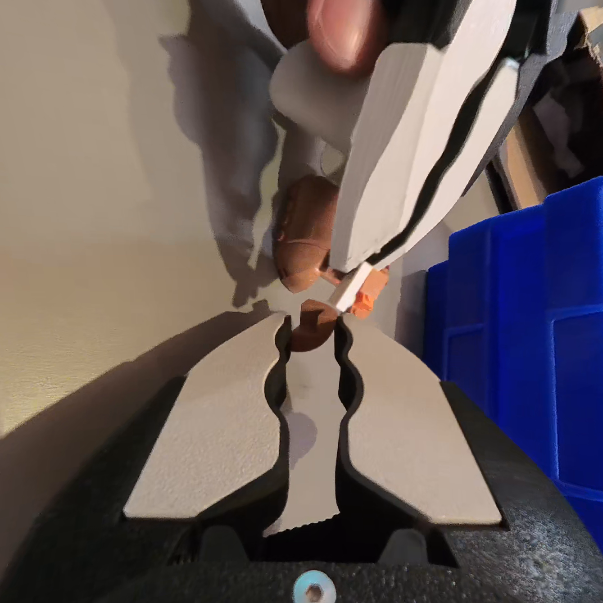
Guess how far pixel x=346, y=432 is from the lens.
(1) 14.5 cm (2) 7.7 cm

2

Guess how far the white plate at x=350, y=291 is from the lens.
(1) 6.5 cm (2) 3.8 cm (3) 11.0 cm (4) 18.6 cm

3

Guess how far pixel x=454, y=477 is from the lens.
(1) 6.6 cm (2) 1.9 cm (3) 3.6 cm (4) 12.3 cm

1

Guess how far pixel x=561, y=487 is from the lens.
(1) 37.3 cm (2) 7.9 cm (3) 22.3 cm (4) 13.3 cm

4

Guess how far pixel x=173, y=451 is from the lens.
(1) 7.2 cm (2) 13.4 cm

1

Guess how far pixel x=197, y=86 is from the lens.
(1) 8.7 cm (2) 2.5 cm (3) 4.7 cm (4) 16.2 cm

4

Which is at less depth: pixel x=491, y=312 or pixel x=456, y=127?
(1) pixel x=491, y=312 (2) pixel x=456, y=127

2

